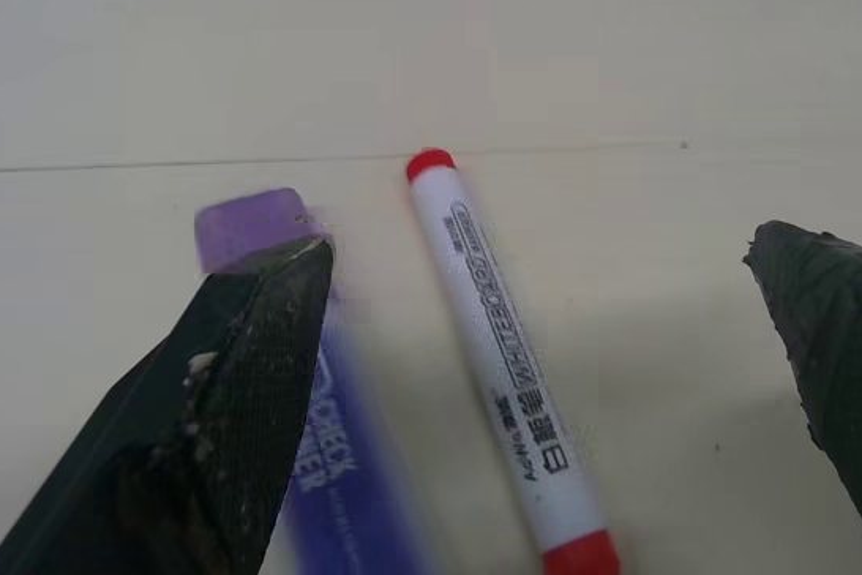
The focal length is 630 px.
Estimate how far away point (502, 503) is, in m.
0.131
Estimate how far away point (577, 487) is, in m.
0.124
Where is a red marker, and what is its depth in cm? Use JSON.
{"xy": [554, 493], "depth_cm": 12.3}
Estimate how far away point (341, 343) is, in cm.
13.4
